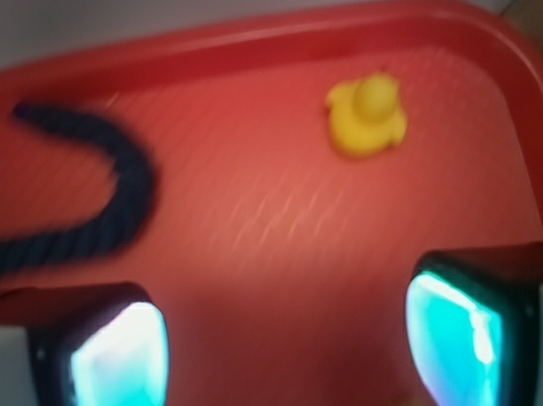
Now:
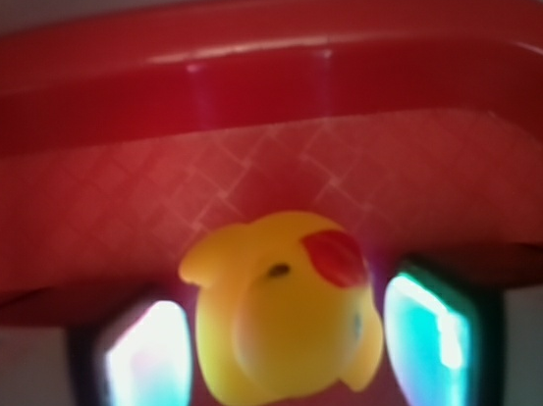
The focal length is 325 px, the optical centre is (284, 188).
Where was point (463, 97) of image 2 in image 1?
[415, 48]
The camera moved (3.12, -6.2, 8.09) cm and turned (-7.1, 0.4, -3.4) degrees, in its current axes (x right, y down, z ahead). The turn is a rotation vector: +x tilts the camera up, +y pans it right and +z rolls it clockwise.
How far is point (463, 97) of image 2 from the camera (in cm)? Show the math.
Match in image 1: (415, 48)
Lens distortion: too large to triangulate
Depth by eye ~ 5.8 cm
